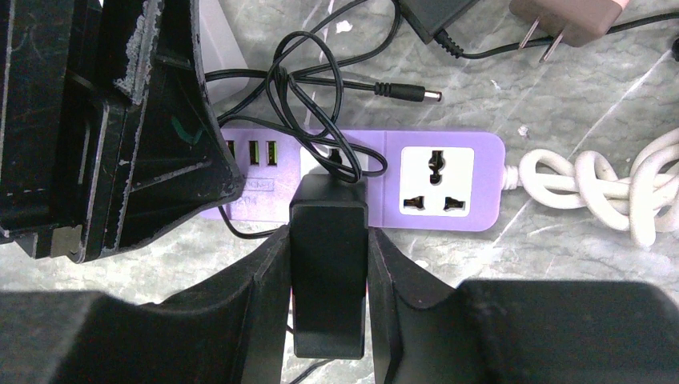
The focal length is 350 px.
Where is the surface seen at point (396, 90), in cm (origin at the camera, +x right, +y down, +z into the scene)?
(2.6, -5.2, 18.1)

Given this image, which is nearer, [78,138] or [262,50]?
[78,138]

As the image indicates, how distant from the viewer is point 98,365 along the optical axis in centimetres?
3.6

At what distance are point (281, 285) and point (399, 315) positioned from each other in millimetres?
62

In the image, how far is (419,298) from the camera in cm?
7.2

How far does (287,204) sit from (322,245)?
5.5cm

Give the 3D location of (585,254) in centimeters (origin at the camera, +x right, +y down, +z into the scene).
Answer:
(13.6, 3.7, 19.6)

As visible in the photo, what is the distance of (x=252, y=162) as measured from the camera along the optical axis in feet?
0.580

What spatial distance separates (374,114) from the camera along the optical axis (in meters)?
0.194

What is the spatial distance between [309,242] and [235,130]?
0.256 ft

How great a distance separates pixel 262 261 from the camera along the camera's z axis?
0.102 meters

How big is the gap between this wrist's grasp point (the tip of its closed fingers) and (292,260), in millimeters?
23

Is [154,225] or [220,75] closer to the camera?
[154,225]

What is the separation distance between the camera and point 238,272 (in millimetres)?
94

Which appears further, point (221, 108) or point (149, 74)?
point (221, 108)

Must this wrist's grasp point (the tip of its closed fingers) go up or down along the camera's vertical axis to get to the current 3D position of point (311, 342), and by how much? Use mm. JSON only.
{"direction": "down", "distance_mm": 44}

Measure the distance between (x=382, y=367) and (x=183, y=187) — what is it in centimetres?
9.8

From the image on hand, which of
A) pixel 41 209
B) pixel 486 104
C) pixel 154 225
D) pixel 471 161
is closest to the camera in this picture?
pixel 41 209

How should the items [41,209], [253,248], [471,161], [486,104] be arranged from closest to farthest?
1. [41,209]
2. [471,161]
3. [486,104]
4. [253,248]

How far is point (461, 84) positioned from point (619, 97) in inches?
3.12

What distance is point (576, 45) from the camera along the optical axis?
0.546 feet

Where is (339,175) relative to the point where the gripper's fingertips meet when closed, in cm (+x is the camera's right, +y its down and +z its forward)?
(0.3, -2.5, 0.7)

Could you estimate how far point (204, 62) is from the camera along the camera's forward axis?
0.169 metres

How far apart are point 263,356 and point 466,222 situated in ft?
0.388

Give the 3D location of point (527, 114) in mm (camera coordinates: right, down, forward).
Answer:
(96, -41, 183)

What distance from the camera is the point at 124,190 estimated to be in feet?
0.325

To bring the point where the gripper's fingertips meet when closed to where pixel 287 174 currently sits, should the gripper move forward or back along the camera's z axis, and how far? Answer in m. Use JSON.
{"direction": "forward", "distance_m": 0.027}
